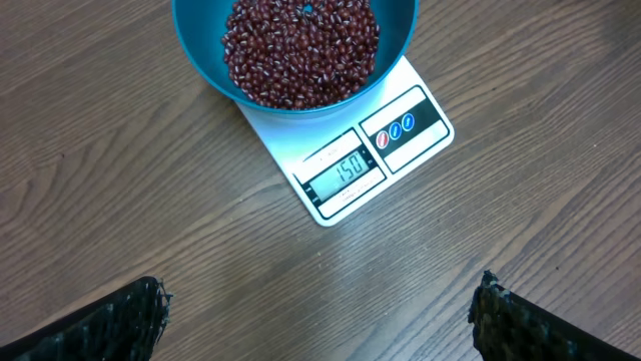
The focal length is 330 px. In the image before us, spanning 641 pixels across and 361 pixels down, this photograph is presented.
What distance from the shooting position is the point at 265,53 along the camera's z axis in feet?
0.860

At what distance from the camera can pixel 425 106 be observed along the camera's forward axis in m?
0.296

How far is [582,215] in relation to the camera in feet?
1.002

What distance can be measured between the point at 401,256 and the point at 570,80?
24.5 cm

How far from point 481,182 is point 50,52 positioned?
440mm

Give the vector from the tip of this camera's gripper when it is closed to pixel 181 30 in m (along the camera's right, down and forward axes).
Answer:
(-0.093, -0.134, 0.120)

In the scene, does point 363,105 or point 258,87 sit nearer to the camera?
point 258,87

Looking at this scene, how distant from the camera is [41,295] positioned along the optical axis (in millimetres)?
290

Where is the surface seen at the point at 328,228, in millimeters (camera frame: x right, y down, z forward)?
(6, 43, 300)

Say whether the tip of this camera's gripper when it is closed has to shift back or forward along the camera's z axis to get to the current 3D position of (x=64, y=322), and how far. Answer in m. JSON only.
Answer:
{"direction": "back", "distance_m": 0.030}

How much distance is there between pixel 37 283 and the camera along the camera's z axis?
29.1cm

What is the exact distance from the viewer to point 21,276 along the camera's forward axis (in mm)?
292

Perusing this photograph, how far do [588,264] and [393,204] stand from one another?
0.625 ft

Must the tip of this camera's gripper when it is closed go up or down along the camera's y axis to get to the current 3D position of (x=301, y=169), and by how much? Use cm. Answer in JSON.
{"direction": "up", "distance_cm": 4.4}

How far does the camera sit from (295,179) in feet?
0.941

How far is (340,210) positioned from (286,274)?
0.249 ft

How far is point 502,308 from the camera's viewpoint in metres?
0.082

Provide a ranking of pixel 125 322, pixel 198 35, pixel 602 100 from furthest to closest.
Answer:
pixel 602 100 → pixel 198 35 → pixel 125 322

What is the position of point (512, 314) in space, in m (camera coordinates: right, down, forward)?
(0.046, 0.032, 0.078)

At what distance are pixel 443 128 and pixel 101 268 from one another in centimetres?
33.7

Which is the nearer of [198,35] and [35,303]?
[198,35]

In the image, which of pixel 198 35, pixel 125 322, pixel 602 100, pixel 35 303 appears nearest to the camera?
pixel 125 322

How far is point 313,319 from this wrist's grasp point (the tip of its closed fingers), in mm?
214

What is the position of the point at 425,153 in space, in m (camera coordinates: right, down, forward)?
(0.094, -0.025, 0.296)

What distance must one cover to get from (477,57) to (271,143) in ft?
0.729

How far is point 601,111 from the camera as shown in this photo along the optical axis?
31.8cm

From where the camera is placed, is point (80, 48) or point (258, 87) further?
point (80, 48)
